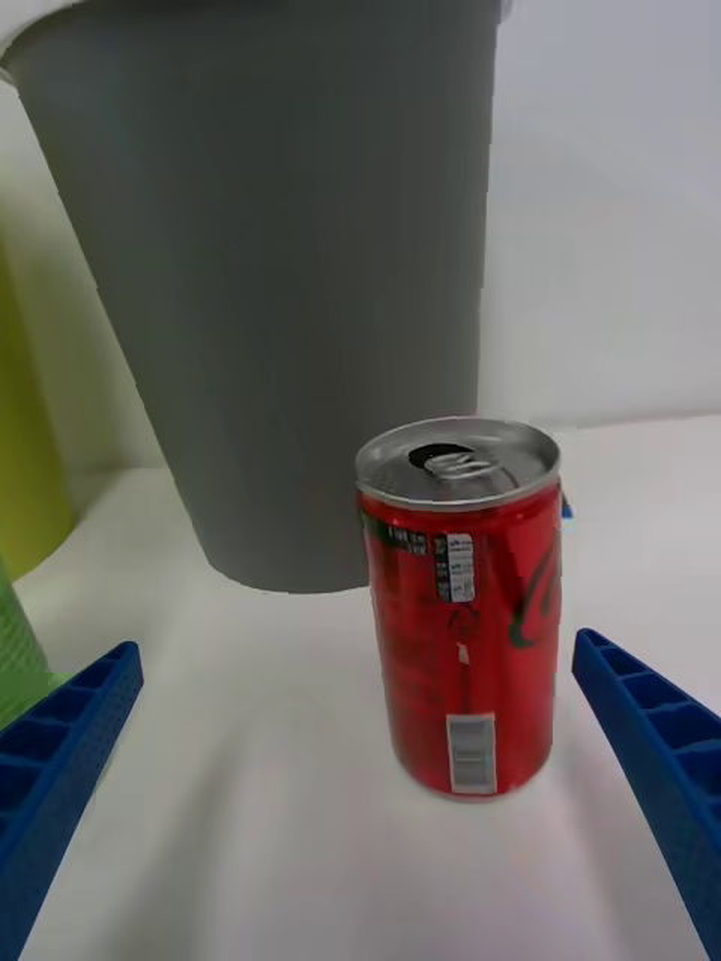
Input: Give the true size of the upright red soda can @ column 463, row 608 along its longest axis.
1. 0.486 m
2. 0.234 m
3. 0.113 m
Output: 3
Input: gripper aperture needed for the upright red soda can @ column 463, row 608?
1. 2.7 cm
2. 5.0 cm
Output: 2
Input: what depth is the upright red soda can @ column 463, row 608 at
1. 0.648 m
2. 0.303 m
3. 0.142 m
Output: 3
